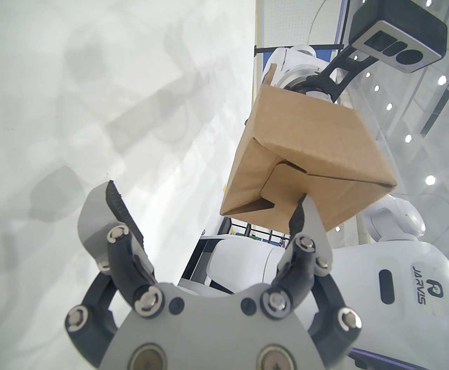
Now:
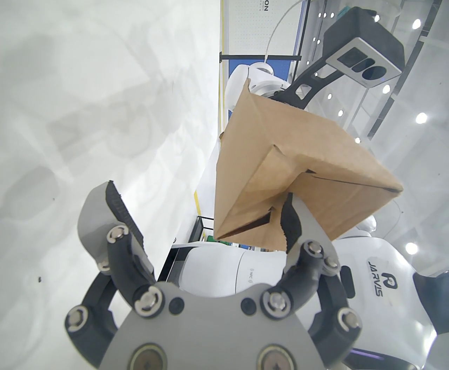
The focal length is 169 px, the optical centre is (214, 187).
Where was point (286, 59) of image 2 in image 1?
[325, 48]
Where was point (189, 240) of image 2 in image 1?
[218, 232]
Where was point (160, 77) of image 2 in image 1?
[197, 69]
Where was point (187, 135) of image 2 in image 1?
[220, 126]
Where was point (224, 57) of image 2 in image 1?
[259, 50]
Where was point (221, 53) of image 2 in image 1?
[256, 46]
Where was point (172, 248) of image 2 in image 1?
[200, 240]
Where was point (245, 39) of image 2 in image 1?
[281, 30]
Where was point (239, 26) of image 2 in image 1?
[274, 18]
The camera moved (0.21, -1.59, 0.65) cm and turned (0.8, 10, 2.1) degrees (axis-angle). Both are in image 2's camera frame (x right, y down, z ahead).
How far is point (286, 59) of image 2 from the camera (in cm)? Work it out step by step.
Match in image 1: (325, 48)
Lens distortion: too large to triangulate
Depth ≈ 219.7 cm
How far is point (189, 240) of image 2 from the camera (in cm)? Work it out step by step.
Match in image 1: (218, 232)
Lens distortion: small
Corrected for the turn = (218, 232) rotated by (-0.8, -10, -2.1) degrees = (190, 235)
Shift in y = 235 − 240 = -5 px, too small to triangulate
Depth ≈ 239.2 cm
